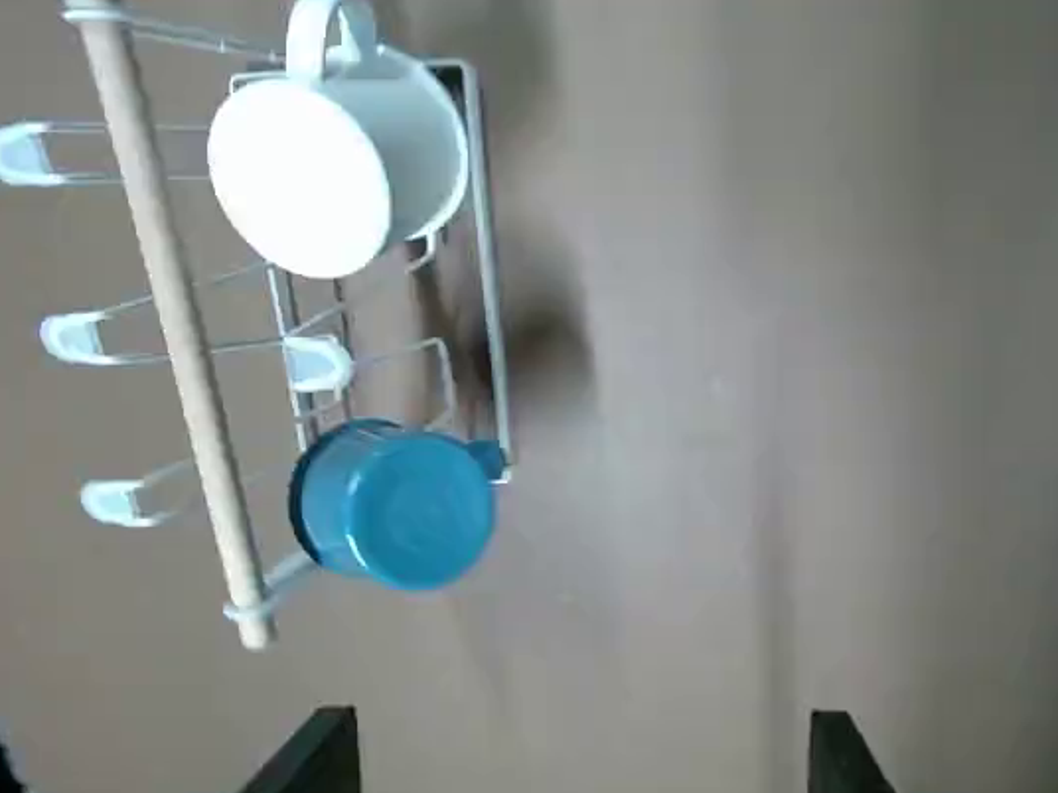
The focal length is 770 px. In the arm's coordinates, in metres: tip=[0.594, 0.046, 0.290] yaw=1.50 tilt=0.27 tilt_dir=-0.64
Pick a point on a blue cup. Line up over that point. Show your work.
Blue cup: pixel (393, 507)
Going straight down, the gripper lands at: (700, 384)
Offset right in the picture ~ -0.105 m
Offset up in the picture ~ -0.012 m
Picture right, in the arm's axes = (cos(yaw), sin(yaw)) = (cos(1.50), sin(1.50)) = (0.071, 0.997)
Picture up, in the arm's axes = (-sin(yaw), cos(yaw)) = (-0.997, 0.071)
Move = offset right * picture right + offset up * picture up = -0.105 * (0.071, 0.997) + (-0.012) * (-0.997, 0.071) = (0.005, -0.106) m
Target = tip + move = (0.594, 0.046) + (0.005, -0.106) = (0.599, -0.060) m
Distance to move = sqrt(0.005**2 + (-0.106)**2) = 0.106 m
Already lined up (within 0.02 m)? 0.106 >= 0.02, so no
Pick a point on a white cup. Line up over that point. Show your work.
White cup: pixel (334, 156)
Going straight down, the gripper lands at: (700, 384)
Offset right in the picture ~ -0.110 m
Offset up in the picture ~ 0.113 m
Picture right, in the arm's axes = (cos(yaw), sin(yaw)) = (cos(1.50), sin(1.50)) = (0.071, 0.997)
Picture up, in the arm's axes = (-sin(yaw), cos(yaw)) = (-0.997, 0.071)
Move = offset right * picture right + offset up * picture up = -0.110 * (0.071, 0.997) + 0.113 * (-0.997, 0.071) = (-0.120, -0.102) m
Target = tip + move = (0.594, 0.046) + (-0.120, -0.102) = (0.474, -0.056) m
Distance to move = sqrt((-0.120)**2 + (-0.102)**2) = 0.157 m
Already lined up (within 0.02 m)? 0.157 >= 0.02, so no
